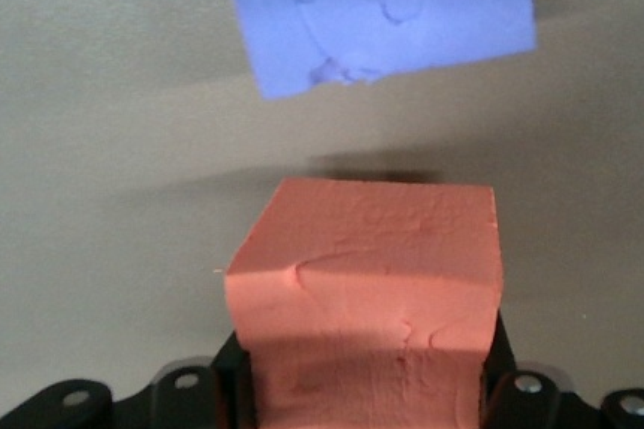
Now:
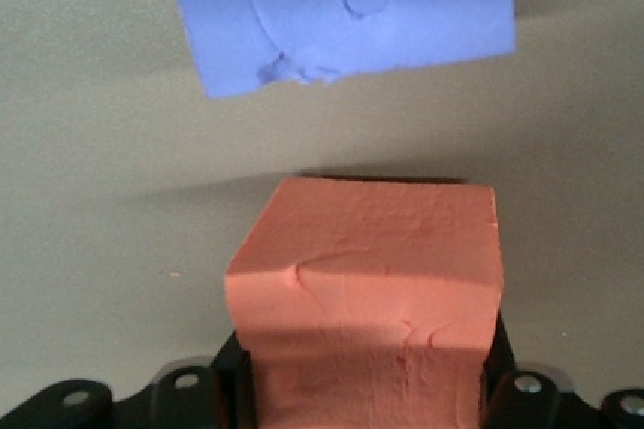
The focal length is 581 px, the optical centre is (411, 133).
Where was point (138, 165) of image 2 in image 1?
[182, 168]
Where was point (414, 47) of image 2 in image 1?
[446, 47]
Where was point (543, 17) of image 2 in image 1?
[554, 18]
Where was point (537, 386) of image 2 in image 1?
on the gripper
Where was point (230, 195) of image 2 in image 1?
[268, 194]
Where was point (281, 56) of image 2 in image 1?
[328, 59]
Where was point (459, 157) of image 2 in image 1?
[480, 151]
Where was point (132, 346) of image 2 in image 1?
[177, 340]
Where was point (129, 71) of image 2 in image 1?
[174, 81]
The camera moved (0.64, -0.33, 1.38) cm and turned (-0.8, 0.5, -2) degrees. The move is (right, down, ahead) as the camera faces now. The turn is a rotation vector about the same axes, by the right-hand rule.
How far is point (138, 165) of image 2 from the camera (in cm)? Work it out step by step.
In image 1: (182, 168)
Lens distortion: small
Without the rotation = (182, 168) rotated by (0.8, -0.5, 2) degrees = (175, 152)
Disparity in x = 175 - 138 = 37 px
Pixels from centre = 175 - 411 = -236 px
Depth = (focal length * move right - pixels from centre * move ahead) / disparity = (581 * 0.64 - (-236) * 1.38) / 37 = (371.84 - (-325.68)) / 37 = 697.52 / 37 = 18.9 cm
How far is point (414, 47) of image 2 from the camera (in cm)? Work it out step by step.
In image 1: (446, 47)
Lens distortion: small
Without the rotation = (446, 47) rotated by (0.8, -0.5, 2) degrees = (444, 40)
Disparity in x = 444 - 414 = 30 px
Pixels from centre = 444 - 411 = 33 px
Depth = (focal length * move right - pixels from centre * move ahead) / disparity = (581 * 0.64 - 33 * 1.38) / 30 = (371.84 - 45.54) / 30 = 326.3 / 30 = 10.9 cm
